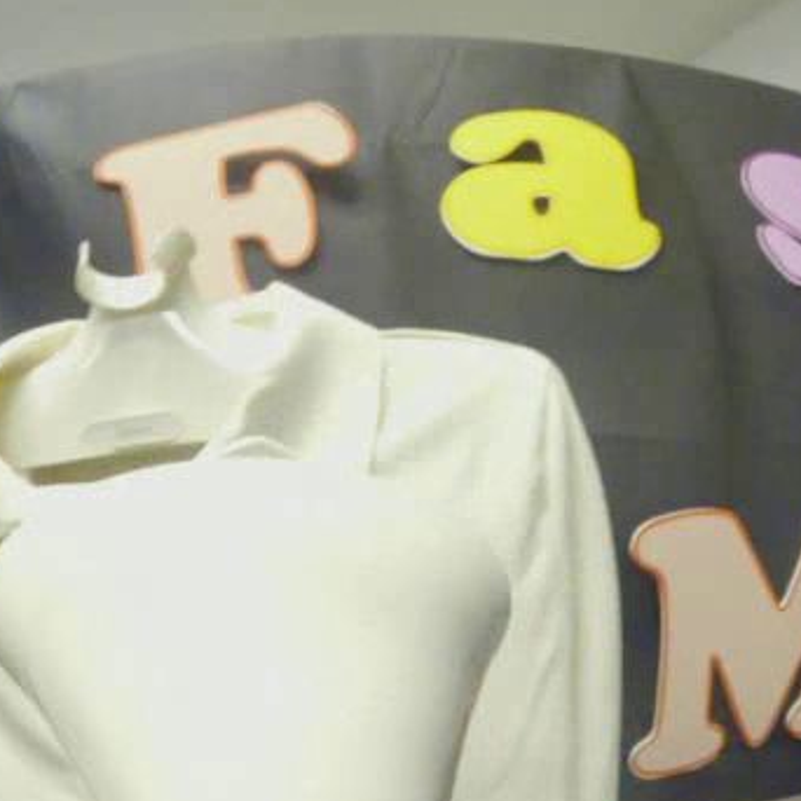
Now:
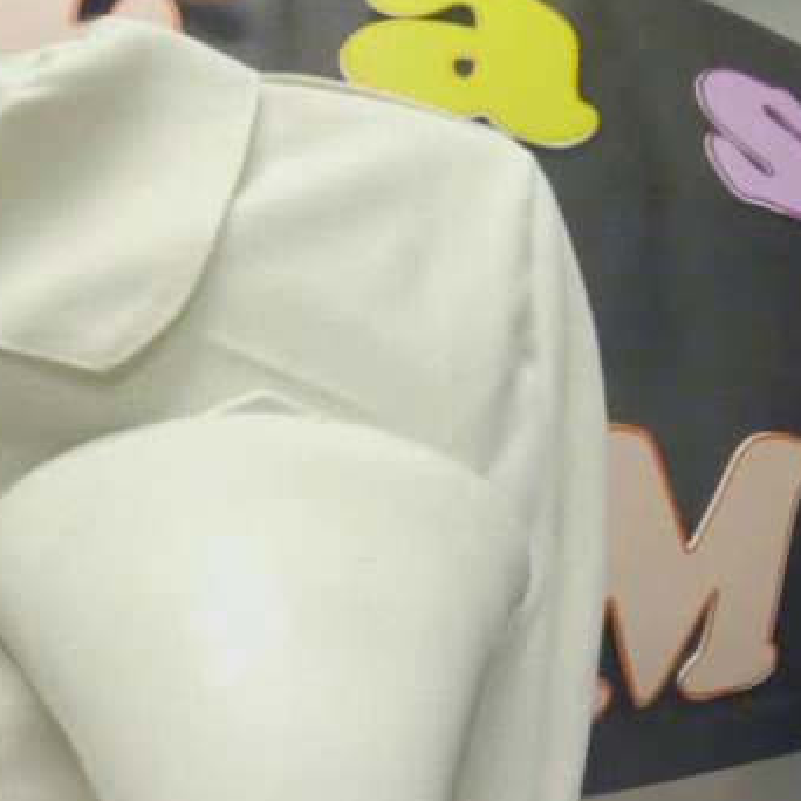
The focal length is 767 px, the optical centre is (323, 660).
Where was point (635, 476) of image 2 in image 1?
[723, 551]
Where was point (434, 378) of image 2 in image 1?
[489, 530]
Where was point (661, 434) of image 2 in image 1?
[743, 511]
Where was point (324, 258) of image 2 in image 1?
[426, 469]
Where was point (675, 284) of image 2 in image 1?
[747, 376]
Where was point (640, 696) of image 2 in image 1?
[752, 738]
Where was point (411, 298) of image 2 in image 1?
[474, 486]
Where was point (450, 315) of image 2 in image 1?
[496, 493]
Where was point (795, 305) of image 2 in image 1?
out of view
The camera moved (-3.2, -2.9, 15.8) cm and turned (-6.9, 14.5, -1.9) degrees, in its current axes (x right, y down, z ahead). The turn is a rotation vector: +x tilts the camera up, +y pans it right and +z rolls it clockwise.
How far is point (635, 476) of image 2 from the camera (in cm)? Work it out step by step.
Same point in image 1: (723, 551)
Lens distortion: too large to triangulate
Estimated depth: about 60.8 cm
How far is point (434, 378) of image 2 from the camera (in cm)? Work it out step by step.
Same point in image 1: (489, 530)
Lens distortion: too large to triangulate
Estimated depth: about 15.9 cm
